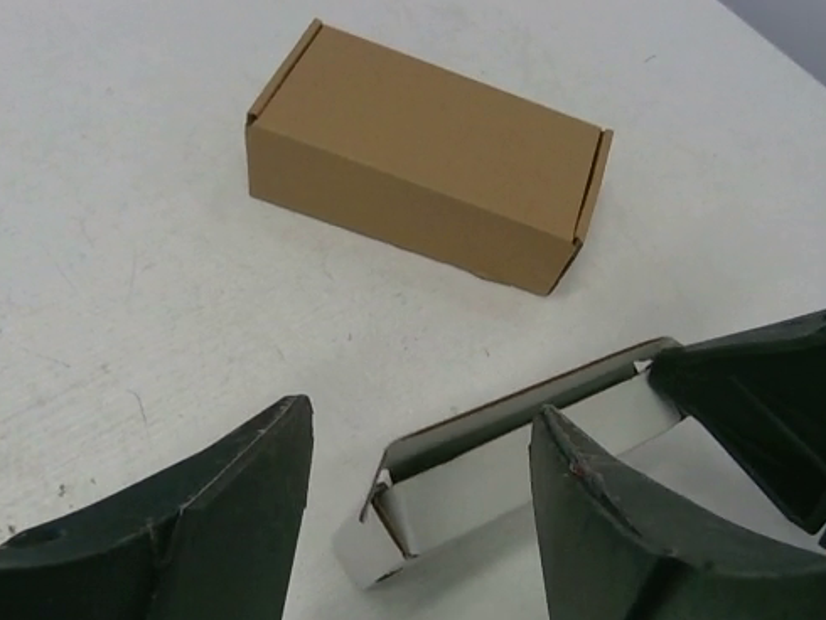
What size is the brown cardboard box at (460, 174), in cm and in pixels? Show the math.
Real size ~ 18.0 cm
Endpoints: (258, 98), (589, 223)
Size in pixels = sqrt((589 - 258)**2 + (223 - 98)**2) = 354 px
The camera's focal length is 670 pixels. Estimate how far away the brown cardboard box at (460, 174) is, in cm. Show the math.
Distance = focal length * real size / size in pixels = 670 * 18.0 / 354 = 34.1 cm
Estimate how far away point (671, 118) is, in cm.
47.1
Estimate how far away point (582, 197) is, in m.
0.346
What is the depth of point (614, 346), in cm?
36.5
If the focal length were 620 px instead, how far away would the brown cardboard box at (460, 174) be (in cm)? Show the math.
Distance = focal length * real size / size in pixels = 620 * 18.0 / 354 = 31.5 cm
